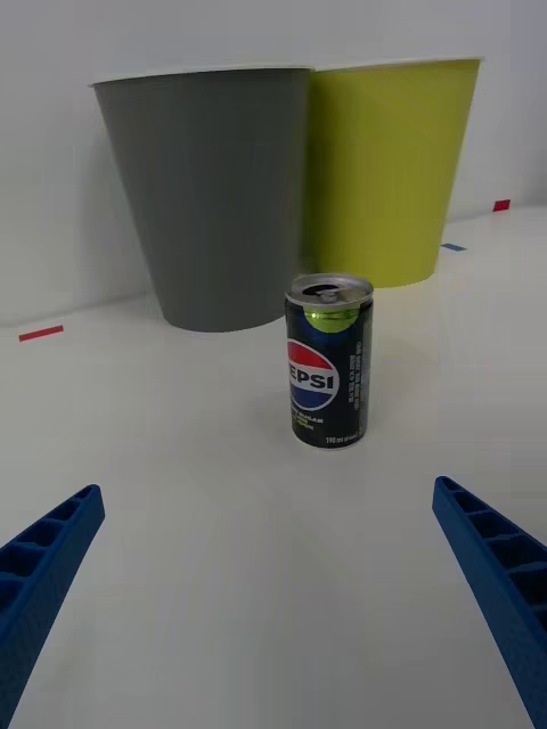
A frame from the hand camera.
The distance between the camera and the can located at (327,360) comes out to 26.0 cm.
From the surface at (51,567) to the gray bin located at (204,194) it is 34.7 cm.
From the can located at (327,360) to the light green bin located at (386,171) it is 30.7 cm.
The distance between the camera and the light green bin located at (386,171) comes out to 47.2 cm.
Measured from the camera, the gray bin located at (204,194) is 39.2 cm away.
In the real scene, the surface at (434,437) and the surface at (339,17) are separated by 53.8 cm, point to point.
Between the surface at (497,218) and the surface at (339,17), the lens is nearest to the surface at (339,17).
